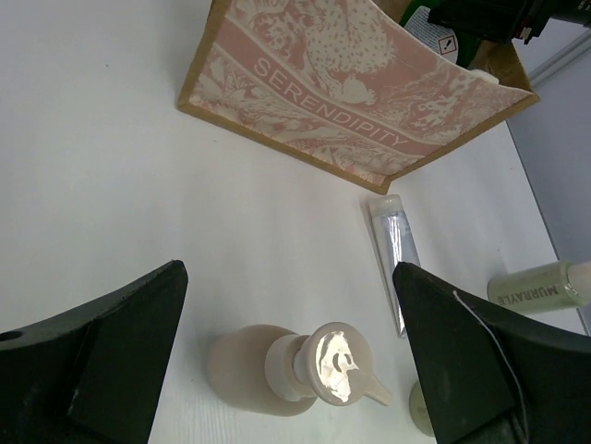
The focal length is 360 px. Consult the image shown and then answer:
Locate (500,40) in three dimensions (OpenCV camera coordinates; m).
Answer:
(0.194, -0.177, 0.340)

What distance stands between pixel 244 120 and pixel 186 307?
0.26 meters

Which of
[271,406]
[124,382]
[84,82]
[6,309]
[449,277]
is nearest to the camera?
[124,382]

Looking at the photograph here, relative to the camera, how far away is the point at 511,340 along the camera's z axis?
0.07 meters

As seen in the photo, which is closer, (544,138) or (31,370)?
(31,370)

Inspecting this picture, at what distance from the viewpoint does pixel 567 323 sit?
2.196ft

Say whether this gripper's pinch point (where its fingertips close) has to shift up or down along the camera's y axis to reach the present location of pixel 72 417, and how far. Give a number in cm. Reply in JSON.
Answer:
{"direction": "down", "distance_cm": 2.0}

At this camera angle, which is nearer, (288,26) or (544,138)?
(288,26)

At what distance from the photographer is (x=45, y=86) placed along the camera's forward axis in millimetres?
412

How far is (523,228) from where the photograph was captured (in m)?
0.72

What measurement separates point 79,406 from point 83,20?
547 mm

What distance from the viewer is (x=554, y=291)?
1.679 ft

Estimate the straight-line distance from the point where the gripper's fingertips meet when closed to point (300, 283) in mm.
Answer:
315

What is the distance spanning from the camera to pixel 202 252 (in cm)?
42.0

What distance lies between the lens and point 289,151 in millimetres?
524

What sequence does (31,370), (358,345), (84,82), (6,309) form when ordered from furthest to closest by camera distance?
1. (84,82)
2. (6,309)
3. (358,345)
4. (31,370)

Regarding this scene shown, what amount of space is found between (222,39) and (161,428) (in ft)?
1.31

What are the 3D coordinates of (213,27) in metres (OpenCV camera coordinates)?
(-0.088, -0.210, 0.378)

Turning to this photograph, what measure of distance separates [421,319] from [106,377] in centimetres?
9.4

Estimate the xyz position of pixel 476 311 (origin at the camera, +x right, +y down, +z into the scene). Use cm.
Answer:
(4.6, 2.2, 9.2)

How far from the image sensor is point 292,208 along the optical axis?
1.627ft

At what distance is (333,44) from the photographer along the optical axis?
34.5cm

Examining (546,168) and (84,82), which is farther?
(546,168)

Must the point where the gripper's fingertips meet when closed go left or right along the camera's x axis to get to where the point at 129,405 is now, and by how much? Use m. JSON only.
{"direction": "left", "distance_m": 0.045}

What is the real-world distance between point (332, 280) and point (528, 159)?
710mm

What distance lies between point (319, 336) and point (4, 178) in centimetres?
35.8

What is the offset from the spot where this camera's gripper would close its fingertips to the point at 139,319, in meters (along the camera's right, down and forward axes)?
(-0.044, 0.008, -0.044)
